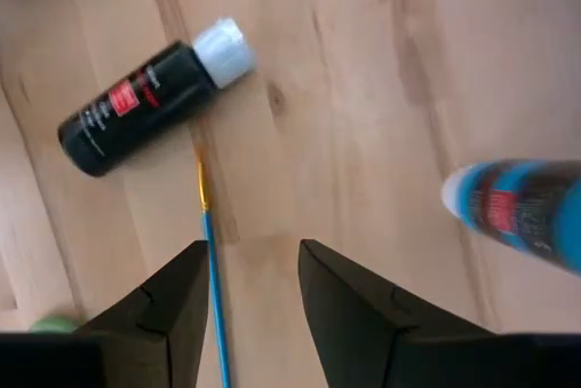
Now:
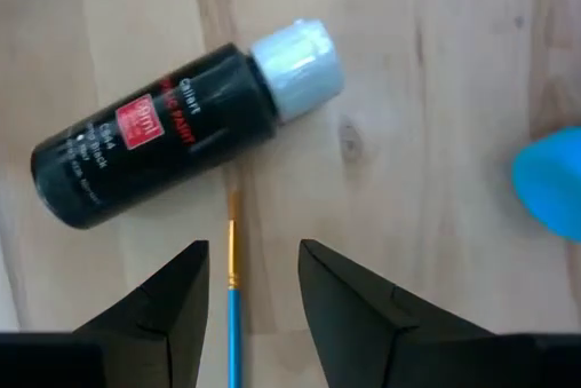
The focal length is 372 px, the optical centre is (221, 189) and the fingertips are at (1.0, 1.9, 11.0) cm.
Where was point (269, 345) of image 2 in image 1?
[236, 251]
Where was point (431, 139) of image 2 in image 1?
[332, 89]
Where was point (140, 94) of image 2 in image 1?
[122, 80]
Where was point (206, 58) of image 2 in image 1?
[162, 52]
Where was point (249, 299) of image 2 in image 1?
[218, 218]
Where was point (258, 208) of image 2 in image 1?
[216, 150]
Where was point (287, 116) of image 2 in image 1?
[221, 85]
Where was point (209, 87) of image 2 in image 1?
[165, 70]
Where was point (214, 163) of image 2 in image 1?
[179, 120]
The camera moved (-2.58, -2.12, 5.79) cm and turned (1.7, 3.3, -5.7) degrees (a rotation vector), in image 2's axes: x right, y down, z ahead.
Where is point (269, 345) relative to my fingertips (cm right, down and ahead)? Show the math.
Same point in image 1: (236, 251)
Lens distortion: small
With the camera's turn undone = (236, 251) rotated by (-1.7, -3.3, 5.7) degrees = (208, 263)
Parallax in y = 263 − 345 = -82 px
Pixels from centre = 263 − 189 = 74 px
Depth = (focal length × move down − pixels from centre × move ahead) / parallax = (372 × (-2.12) − 74 × 5.79) / (-82) = (-788.64 − 428.46) / (-82) = -1217.1 / (-82) = 14.8 cm
Right of the camera = (x − centre x) × depth / focal length = (269 − 221) × 14.8 / 372 = 1.9 cm
Down from the camera = (y − centre y) × depth / focal length = (345 − 189) × 14.8 / 372 = 6.2 cm
From the fingertips = (right, down, depth) − fingertips = (1.9, 6.2, 14.8) − (1.0, 1.9, 11.0) = (0.9, 4.3, 3.8) cm
Is that point where the fingertips would close? no
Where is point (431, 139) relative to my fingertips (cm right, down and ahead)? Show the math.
Same point in image 1: (332, 89)
Lens distortion: small
With the camera's turn undone = (332, 89) rotated by (-1.7, -3.3, 5.7) degrees = (317, 112)
Parallax in x = 317 − 431 = -114 px
Pixels from centre = 317 − 221 = 96 px
Depth = (focal length × move right − pixels from centre × move ahead) / parallax = (372 × (-2.58) − 96 × 5.79) / (-114) = (-959.76 − 555.84) / (-114) = -1515.6 / (-114) = 13.3 cm
Right of the camera = (x − centre x) × depth / focal length = (431 − 221) × 13.3 / 372 = 7.5 cm
Down from the camera = (y − centre y) × depth / focal length = (139 − 189) × 13.3 / 372 = -1.8 cm
From the fingertips = (right, down, depth) − fingertips = (7.5, -1.8, 13.3) − (1.0, 1.9, 11.0) = (6.5, -3.7, 2.3) cm
Is that point where the fingertips would close? no
